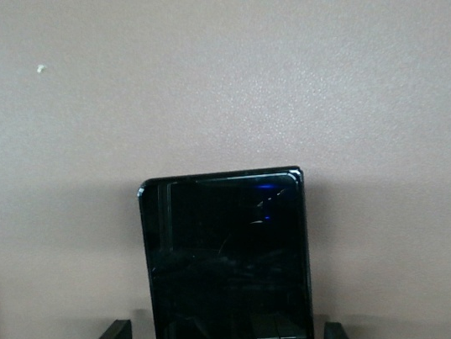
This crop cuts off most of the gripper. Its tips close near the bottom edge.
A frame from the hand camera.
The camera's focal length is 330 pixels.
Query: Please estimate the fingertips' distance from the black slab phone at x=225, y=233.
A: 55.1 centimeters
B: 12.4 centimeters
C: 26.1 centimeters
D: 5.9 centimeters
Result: D
